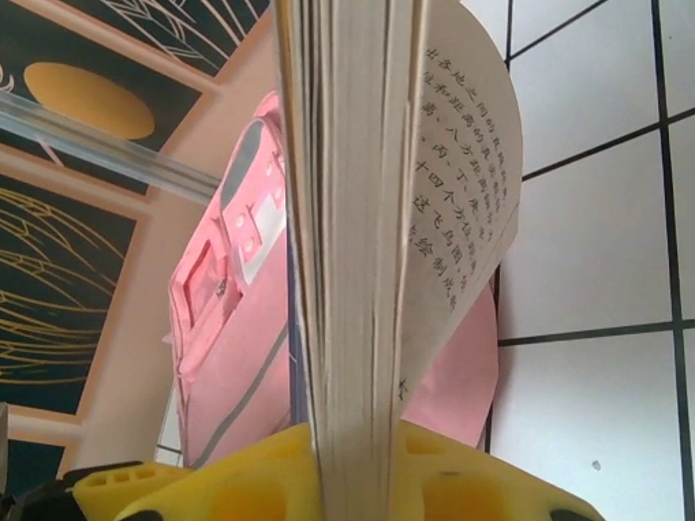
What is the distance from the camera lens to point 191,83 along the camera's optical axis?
2.217 feet

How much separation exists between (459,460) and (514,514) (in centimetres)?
1.1

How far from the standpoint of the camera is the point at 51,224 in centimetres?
79.0

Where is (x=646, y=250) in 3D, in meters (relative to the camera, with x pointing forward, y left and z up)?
(0.247, -0.137, 0.005)

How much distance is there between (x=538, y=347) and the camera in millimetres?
280

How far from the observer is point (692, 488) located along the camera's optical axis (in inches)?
8.00

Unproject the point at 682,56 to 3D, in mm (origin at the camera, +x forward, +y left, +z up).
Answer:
(262, -163, 100)

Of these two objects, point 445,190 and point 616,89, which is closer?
point 445,190

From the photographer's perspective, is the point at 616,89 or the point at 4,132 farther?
the point at 4,132

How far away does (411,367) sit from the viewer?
0.09 meters

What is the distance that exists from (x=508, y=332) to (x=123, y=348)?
0.67 meters

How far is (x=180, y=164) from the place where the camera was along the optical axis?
879 mm

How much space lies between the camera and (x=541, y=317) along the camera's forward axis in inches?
11.18

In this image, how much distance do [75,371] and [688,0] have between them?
2.636 feet

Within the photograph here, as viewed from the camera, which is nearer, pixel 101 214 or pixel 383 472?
pixel 383 472

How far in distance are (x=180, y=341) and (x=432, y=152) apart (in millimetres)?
515

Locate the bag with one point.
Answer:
(224,332)

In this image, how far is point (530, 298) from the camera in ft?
0.96
